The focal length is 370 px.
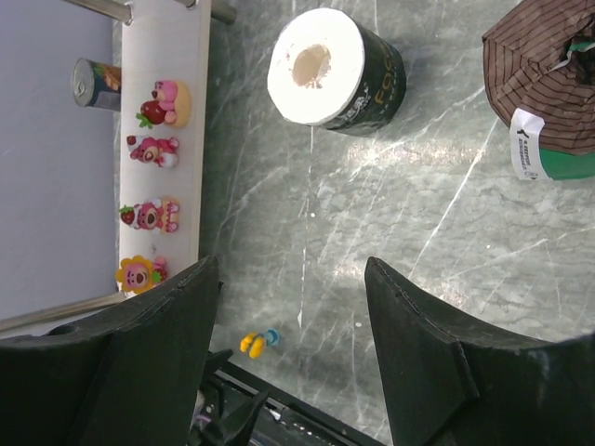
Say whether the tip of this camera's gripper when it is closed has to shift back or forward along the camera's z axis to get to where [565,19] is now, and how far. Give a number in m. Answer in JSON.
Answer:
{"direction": "forward", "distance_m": 0.054}

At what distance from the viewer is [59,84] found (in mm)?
685

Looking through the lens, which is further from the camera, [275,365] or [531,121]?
[275,365]

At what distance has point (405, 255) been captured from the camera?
1.279 ft

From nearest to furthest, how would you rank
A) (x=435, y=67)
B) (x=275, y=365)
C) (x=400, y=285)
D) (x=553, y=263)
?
(x=400, y=285) < (x=553, y=263) < (x=435, y=67) < (x=275, y=365)

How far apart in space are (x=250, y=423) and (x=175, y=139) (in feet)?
1.202

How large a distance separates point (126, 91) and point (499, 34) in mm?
545

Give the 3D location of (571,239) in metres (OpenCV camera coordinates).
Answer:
(0.223, 0.015, 0.301)

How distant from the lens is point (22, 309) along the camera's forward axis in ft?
2.257

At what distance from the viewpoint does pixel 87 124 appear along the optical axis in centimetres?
73.1

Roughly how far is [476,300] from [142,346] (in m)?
0.341

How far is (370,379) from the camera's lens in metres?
0.428

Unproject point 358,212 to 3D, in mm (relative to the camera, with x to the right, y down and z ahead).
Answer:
(62, -10, 420)

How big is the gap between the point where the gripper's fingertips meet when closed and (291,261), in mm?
339

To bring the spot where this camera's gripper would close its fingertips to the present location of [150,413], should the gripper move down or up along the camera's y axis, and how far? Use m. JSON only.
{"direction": "down", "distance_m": 0.026}

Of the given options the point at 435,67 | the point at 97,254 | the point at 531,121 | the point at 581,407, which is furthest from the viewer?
the point at 97,254

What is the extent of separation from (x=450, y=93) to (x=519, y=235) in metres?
0.148

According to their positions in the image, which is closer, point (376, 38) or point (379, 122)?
point (376, 38)

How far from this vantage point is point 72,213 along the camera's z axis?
0.730 m

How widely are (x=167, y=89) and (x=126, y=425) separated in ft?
1.525

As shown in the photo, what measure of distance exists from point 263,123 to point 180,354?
42.9 cm

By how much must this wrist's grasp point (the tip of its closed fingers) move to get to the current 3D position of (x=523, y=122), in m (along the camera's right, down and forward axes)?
(0.137, -0.077, 0.067)

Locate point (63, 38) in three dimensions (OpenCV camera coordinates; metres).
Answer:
(-0.453, -0.344, 0.681)

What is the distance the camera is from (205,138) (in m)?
0.572

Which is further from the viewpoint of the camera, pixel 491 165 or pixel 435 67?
pixel 435 67

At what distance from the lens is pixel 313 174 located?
45.4 cm

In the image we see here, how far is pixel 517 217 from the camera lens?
324mm
